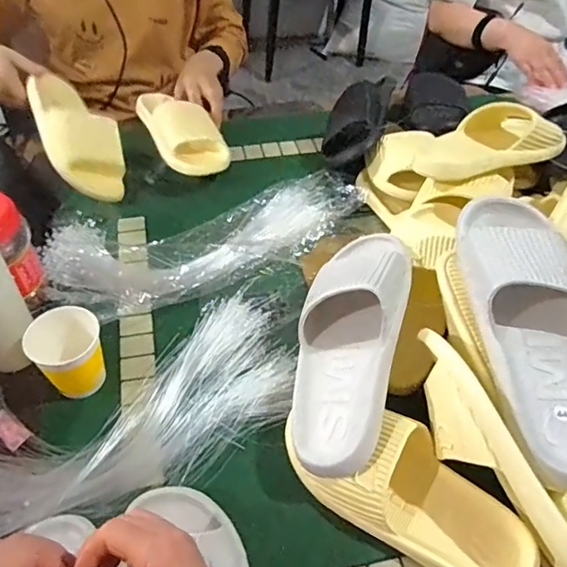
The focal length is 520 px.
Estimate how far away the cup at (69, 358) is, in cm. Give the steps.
Opposite edges: (67, 305), (67, 398)
Physical size ~ 9.8 cm
Size in pixels = 398 - 305 = 93 px
Distance from the camera = focal length * physical size / size in pixels = 520 * 9.8 / 93 = 54.8 cm
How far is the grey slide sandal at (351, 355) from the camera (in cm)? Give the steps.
Opposite edges: (370, 235), (319, 476)
Physical size ~ 25.6 cm
Size in pixels = sqrt((370 - 319)**2 + (476 - 235)**2) = 246 px
Distance from the camera = focal length * physical size / size in pixels = 520 * 25.6 / 246 = 54.1 cm
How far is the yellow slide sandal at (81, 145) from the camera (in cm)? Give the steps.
Opposite edges: (57, 76), (98, 200)
Physical size ~ 19.8 cm
Size in pixels = sqrt((98 - 57)**2 + (200 - 76)**2) = 131 px
Distance from the camera = focal length * physical size / size in pixels = 520 * 19.8 / 131 = 78.6 cm
